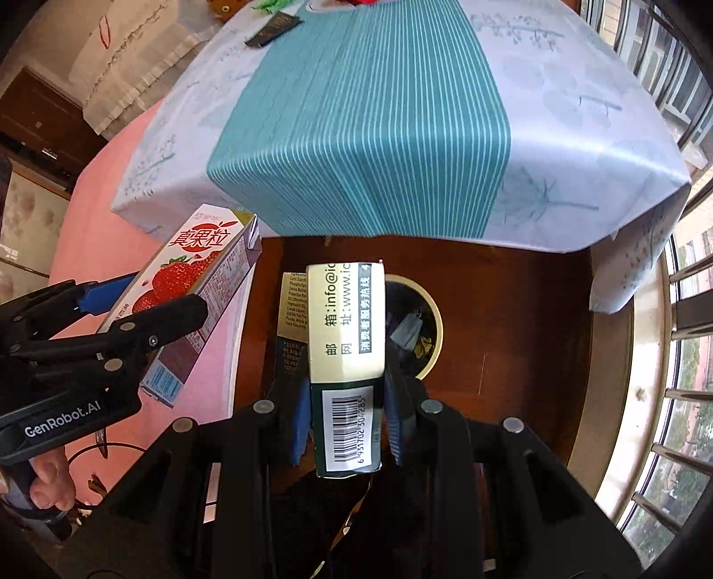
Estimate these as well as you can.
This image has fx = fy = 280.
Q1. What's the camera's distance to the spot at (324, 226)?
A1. 26.9 centimeters

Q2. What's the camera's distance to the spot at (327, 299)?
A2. 9.9 centimeters

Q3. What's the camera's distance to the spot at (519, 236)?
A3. 21.7 centimeters

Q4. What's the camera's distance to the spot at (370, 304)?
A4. 10.3 centimeters

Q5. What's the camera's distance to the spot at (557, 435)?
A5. 53.0 centimeters

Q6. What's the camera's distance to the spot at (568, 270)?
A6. 62.5 centimeters

